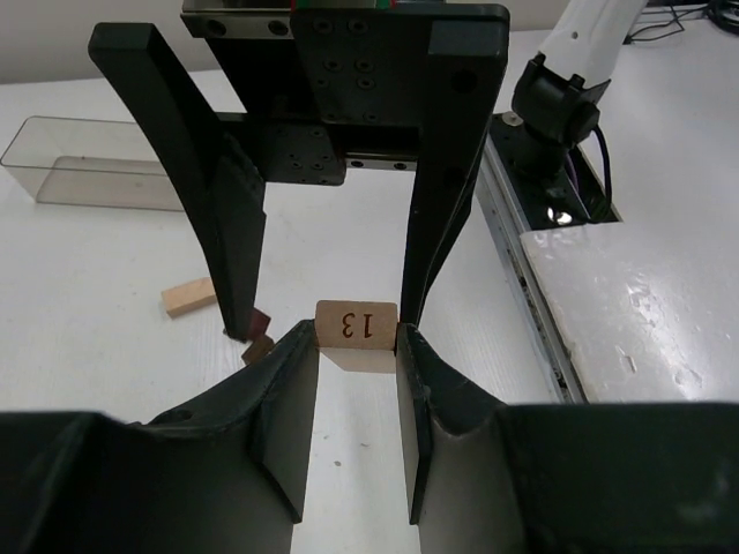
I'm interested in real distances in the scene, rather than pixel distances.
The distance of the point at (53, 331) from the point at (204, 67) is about 45.8 cm.
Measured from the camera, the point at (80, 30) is 62.3 cm away.
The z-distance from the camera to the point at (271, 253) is 49.8 cm.
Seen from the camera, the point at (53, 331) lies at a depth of 43.7 cm.
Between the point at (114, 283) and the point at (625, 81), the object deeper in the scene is the point at (625, 81).
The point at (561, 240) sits 52.0 cm from the camera.
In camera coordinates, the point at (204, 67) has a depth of 68.8 cm.
